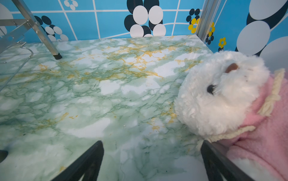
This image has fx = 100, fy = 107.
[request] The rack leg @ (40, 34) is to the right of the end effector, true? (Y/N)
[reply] N
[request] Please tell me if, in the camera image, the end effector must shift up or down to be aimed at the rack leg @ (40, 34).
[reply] up
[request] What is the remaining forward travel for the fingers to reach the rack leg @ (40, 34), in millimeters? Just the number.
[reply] 194
